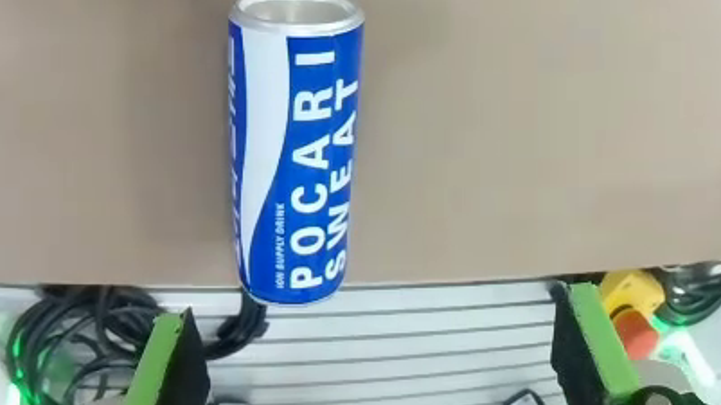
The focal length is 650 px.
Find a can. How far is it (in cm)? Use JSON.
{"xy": [293, 35], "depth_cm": 22.3}
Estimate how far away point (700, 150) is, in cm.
36.4
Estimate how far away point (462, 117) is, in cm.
31.5
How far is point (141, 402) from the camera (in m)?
0.107
